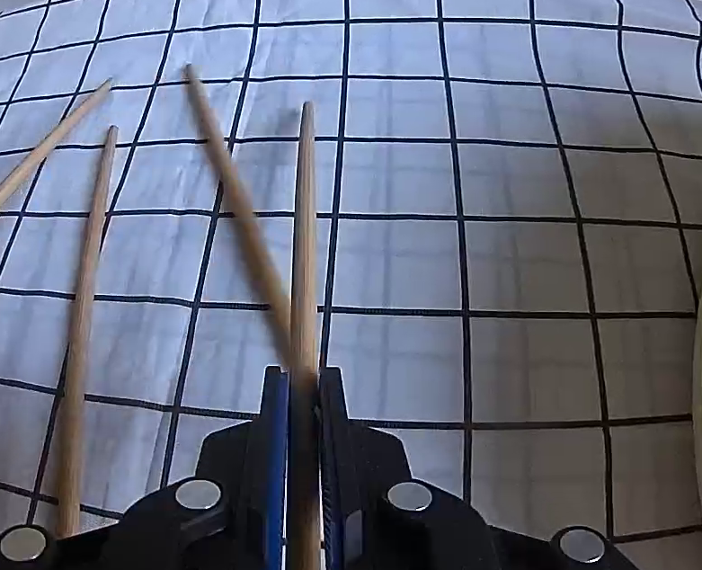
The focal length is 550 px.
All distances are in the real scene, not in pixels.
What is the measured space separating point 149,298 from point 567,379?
151 millimetres

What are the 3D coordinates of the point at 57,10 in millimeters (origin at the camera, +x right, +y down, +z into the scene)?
(-179, -170, 277)

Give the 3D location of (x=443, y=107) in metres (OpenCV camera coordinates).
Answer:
(0.042, -0.078, 0.234)

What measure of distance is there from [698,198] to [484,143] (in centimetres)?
10.1

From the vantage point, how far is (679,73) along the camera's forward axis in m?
0.24

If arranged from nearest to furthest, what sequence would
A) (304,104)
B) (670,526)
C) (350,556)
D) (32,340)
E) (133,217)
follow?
1. (350,556)
2. (670,526)
3. (32,340)
4. (133,217)
5. (304,104)

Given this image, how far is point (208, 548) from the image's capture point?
7.2cm

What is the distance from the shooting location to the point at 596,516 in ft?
0.50

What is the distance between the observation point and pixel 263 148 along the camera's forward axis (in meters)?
0.23

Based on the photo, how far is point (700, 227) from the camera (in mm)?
199

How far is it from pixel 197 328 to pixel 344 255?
59mm

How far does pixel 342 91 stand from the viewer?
0.792 feet

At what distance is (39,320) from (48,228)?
4.5 cm

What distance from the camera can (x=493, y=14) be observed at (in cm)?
24.9

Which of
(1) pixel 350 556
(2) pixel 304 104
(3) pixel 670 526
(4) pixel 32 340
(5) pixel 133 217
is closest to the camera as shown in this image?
(1) pixel 350 556

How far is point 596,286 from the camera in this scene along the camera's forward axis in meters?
0.19

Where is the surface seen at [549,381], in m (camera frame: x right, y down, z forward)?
(0.067, 0.032, 0.175)

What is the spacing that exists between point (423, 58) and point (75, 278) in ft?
0.61

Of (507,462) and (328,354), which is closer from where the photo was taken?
(507,462)

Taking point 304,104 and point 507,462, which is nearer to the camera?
point 507,462

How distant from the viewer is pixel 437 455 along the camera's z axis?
0.545ft

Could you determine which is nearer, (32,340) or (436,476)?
(436,476)
